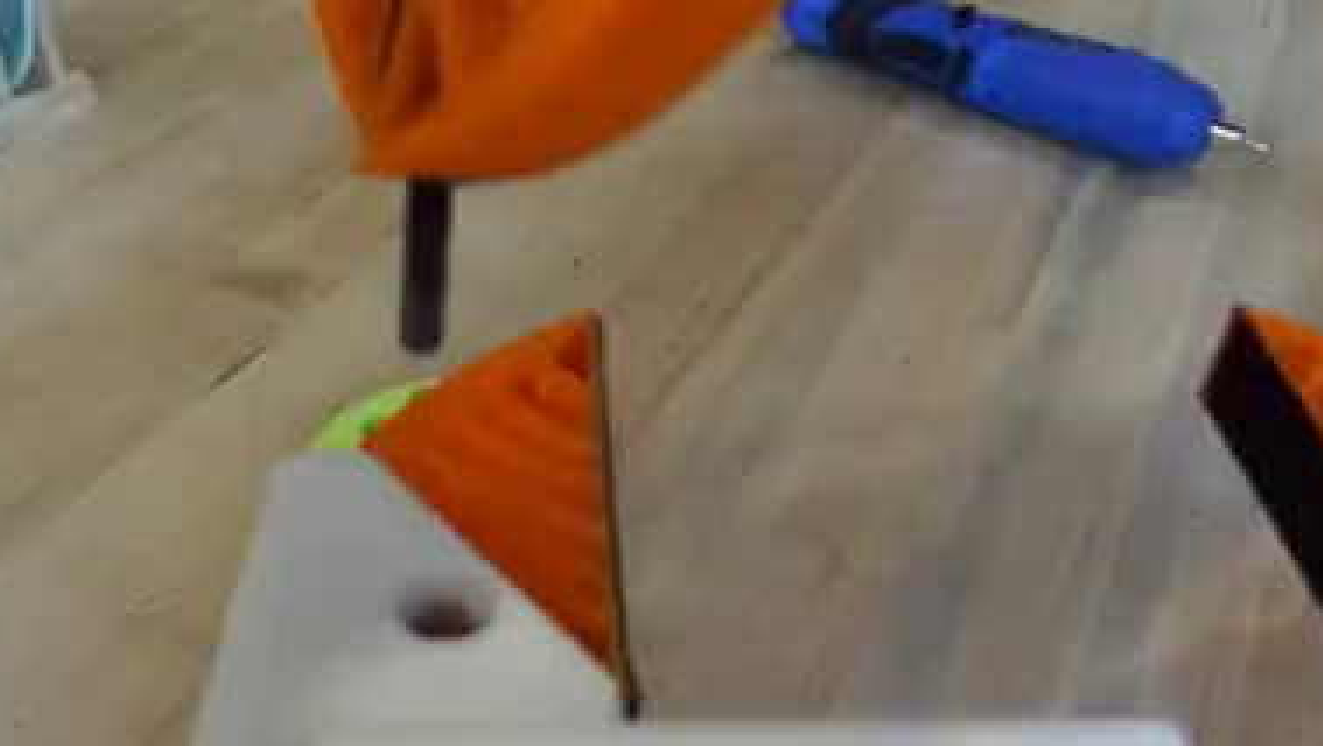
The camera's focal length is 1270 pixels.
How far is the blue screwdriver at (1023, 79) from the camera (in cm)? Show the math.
Real size ≈ 4.1 cm
Opposite edges: (1010, 121), (1040, 31)
Size in the image = √((1040 − 1010)² + (121 − 31)²) = 95 px
Distance from the camera = focal length × real size ÷ size in the image = 1270 × 4.1 ÷ 95 = 54.8 cm
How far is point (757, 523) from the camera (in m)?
0.384
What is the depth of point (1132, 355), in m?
0.452
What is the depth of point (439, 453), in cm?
16.3
